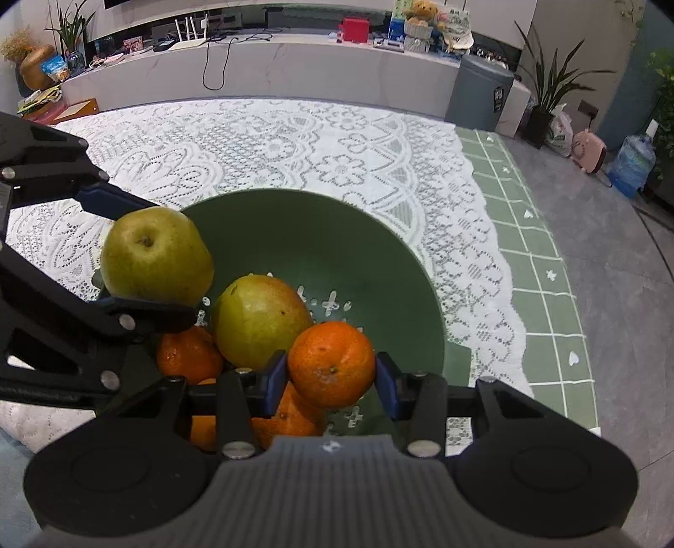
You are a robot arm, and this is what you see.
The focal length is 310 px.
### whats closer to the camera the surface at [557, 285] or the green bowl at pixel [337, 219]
green bowl at pixel [337, 219]

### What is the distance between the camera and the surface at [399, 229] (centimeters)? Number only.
30.4

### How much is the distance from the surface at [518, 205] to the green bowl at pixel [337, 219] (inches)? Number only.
11.5

